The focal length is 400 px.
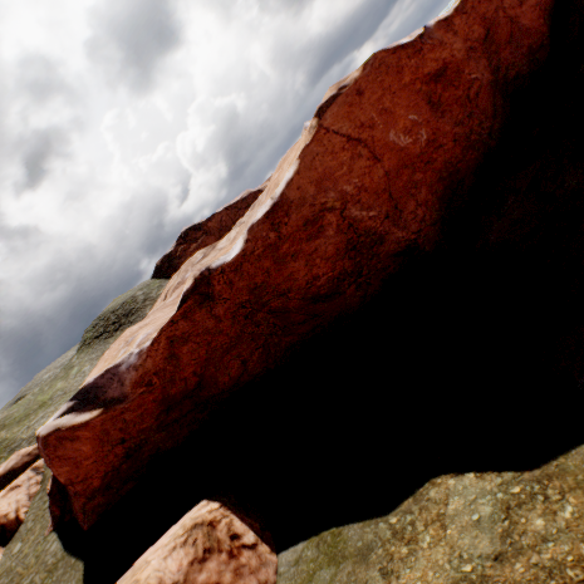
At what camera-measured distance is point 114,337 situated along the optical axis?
177ft

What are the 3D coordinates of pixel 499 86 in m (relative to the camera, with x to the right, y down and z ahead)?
(11.39, -11.43, 24.56)

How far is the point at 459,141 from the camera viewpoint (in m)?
20.9

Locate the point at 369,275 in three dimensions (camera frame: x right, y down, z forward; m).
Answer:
(3.55, -0.70, 19.56)

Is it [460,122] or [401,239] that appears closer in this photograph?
[401,239]

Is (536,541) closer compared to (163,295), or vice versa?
(536,541)

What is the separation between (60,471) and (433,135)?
23.7 metres

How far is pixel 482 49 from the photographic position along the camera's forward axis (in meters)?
23.8

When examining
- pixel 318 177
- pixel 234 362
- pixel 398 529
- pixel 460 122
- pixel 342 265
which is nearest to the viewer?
pixel 398 529

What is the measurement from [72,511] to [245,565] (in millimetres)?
15421

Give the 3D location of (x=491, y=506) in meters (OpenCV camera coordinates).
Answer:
(4.63, 5.09, 9.65)

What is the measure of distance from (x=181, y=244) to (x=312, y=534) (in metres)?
58.0

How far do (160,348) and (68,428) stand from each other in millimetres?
5888

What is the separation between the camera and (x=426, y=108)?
2015cm

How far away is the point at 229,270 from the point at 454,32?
17.3 meters

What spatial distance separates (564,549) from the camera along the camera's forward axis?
8245 mm

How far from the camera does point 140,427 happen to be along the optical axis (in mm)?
18582

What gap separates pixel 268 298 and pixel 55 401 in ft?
130

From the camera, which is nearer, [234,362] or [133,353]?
[133,353]

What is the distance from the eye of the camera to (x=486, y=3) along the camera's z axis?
24.5 m

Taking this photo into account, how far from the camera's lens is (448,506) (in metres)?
10.2

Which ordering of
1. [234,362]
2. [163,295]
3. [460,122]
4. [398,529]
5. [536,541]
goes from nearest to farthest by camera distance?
[536,541] < [398,529] < [234,362] < [460,122] < [163,295]

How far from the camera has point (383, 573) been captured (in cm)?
968
